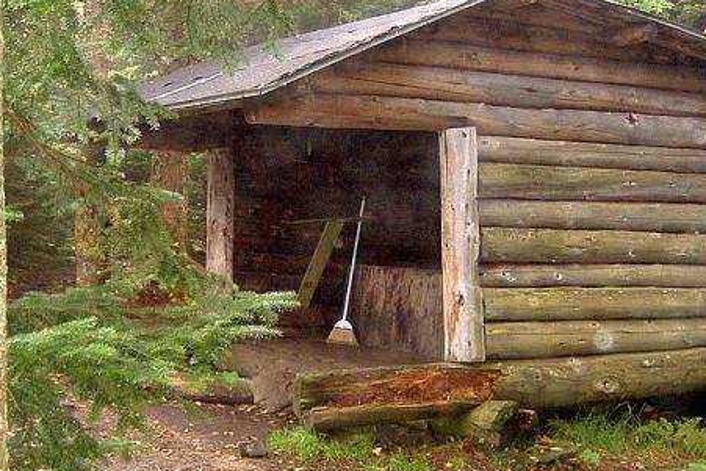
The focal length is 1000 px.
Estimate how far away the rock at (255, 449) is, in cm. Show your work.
Endpoints: (239, 450), (268, 450)
Actual span: about 23.8 cm
Span in the image = 268 - 239 = 29 px
Distance from the camera = focal length * actual span / span in the image = 1000 * 23.8 / 29 = 820.7 cm
